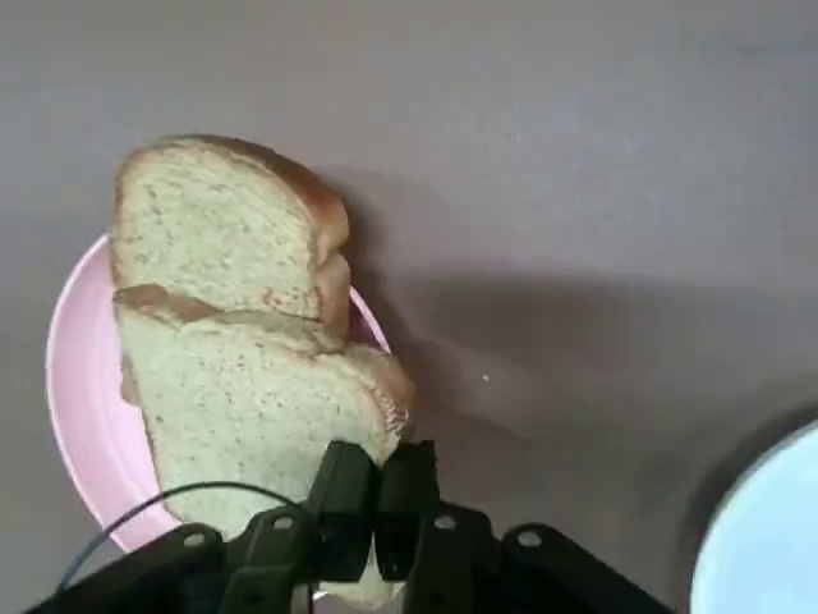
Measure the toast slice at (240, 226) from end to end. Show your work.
True size: about 8.5 cm
Endpoints: (116, 200), (337, 248)
Size in the image = sqrt((337 - 116)^2 + (248 - 200)^2) = 226 px
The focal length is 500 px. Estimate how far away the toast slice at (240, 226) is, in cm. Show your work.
Depth = focal length * true size / size in the image = 500 * 8.5 / 226 = 18.8 cm
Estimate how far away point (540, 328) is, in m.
0.207
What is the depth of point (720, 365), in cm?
19.0
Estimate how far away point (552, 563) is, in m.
0.090
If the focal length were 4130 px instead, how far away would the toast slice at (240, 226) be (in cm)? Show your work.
Depth = focal length * true size / size in the image = 4130 * 8.5 / 226 = 155.3 cm
